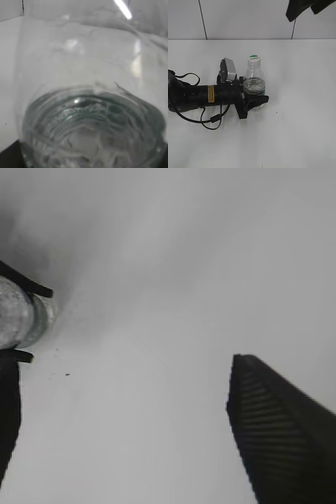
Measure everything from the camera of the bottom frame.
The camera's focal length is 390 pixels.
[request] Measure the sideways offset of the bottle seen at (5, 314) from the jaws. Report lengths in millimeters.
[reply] left 80
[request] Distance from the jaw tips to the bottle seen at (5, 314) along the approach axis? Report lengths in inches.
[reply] 5.6
